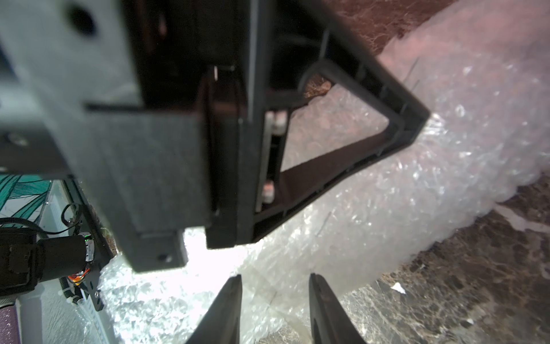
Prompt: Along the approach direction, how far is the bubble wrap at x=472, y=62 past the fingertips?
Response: 2.8 centimeters

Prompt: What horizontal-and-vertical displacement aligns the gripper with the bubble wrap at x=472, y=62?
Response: right: 8.1 centimeters, up: 9.1 centimeters

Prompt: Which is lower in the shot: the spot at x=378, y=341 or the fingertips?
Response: the spot at x=378, y=341

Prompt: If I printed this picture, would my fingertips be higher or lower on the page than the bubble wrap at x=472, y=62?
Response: lower

